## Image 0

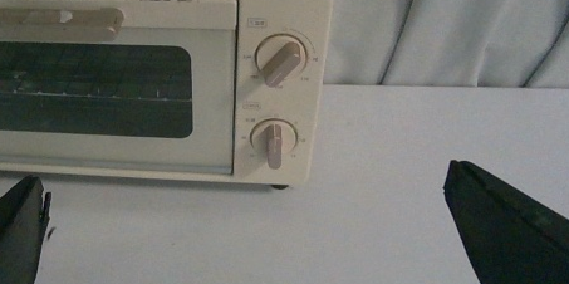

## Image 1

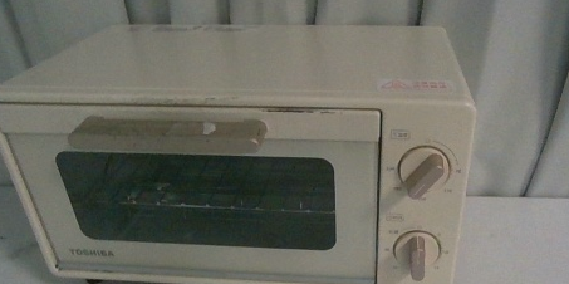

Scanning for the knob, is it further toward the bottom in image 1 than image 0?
yes
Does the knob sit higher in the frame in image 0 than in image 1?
yes
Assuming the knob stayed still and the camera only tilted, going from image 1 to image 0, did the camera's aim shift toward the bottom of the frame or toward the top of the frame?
toward the bottom of the frame
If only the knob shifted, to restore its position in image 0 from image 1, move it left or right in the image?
left
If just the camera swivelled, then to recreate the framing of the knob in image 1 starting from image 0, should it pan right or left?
left
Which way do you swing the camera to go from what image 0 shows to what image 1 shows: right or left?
left
